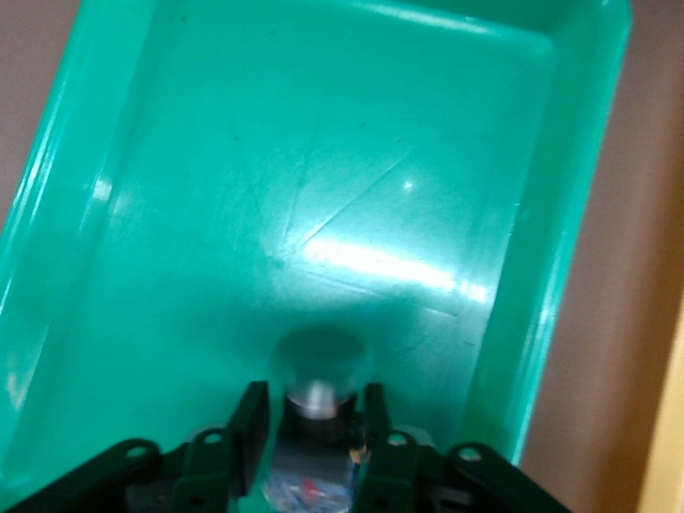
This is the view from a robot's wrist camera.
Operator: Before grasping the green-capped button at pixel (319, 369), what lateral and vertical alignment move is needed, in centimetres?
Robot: 0.1 centimetres to the right and 2.0 centimetres up to line up with the green-capped button at pixel (319, 369).
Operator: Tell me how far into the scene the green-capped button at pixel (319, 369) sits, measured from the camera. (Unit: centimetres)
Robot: It's about 15.4 centimetres away.
